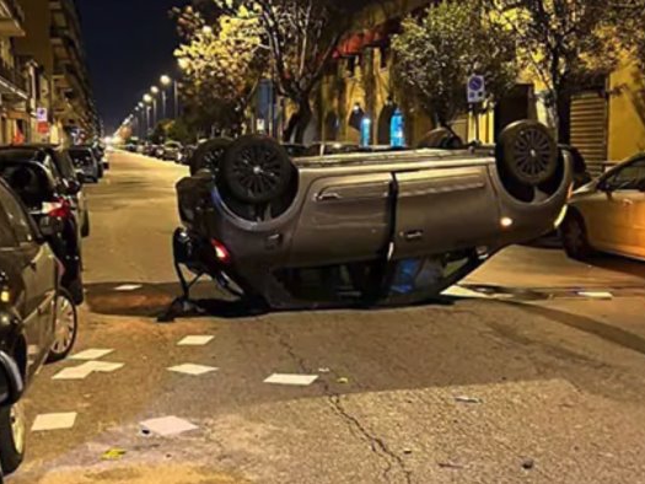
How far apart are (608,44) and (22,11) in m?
56.1

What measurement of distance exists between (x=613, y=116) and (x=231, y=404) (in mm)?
19428

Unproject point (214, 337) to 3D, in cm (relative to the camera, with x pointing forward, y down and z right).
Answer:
(891, 85, -97)

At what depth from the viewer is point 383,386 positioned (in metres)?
7.09

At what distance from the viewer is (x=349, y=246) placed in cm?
956

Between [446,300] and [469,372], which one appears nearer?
[469,372]

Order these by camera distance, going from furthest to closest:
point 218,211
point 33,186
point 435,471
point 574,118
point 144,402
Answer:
1. point 574,118
2. point 33,186
3. point 218,211
4. point 144,402
5. point 435,471

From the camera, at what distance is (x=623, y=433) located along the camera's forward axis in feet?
19.6

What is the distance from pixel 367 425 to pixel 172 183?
36263 millimetres

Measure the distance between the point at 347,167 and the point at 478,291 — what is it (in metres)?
2.68

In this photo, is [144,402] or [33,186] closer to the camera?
[144,402]

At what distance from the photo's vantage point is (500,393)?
688cm

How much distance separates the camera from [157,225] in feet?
68.4

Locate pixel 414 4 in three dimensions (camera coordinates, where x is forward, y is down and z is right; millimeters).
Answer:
(37026, -8825, 3419)

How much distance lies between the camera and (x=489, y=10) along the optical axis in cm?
2154

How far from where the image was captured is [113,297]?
1126 centimetres

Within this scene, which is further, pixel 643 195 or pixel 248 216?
pixel 643 195

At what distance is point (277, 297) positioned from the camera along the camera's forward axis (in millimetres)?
9768

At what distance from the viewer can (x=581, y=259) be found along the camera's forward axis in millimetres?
14560

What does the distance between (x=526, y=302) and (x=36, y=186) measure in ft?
18.8

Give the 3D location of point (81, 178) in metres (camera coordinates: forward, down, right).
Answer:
(19.51, -1.24, -4.73)

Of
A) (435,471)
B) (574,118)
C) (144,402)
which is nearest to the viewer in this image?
(435,471)

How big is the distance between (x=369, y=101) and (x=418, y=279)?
3468 centimetres
